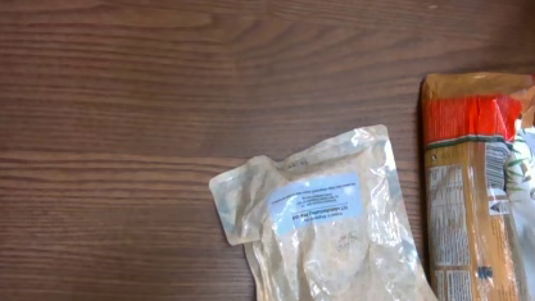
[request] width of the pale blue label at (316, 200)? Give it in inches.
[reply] 1.2 inches
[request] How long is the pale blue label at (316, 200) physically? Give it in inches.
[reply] 2.9 inches
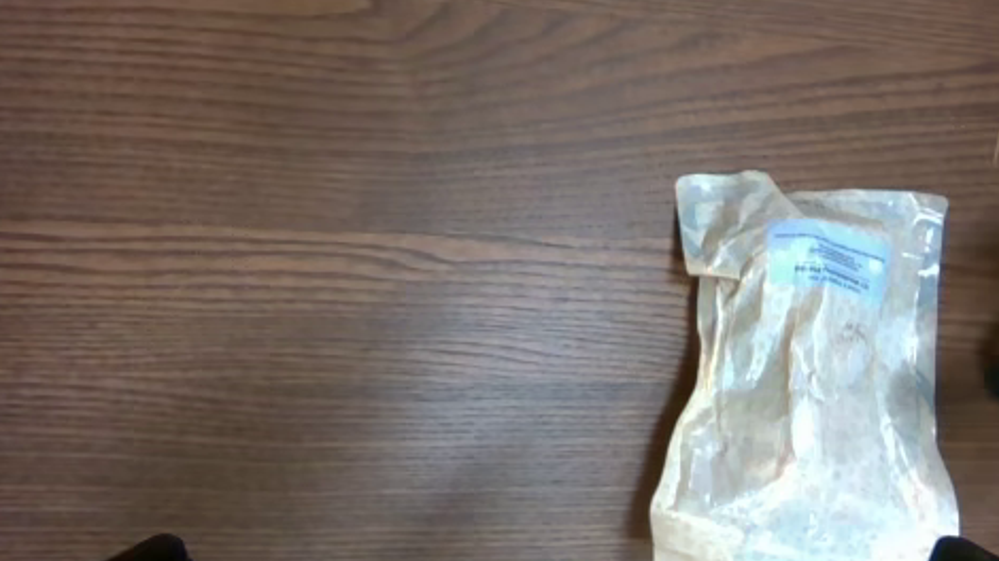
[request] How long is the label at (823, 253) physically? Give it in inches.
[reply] 2.3 inches
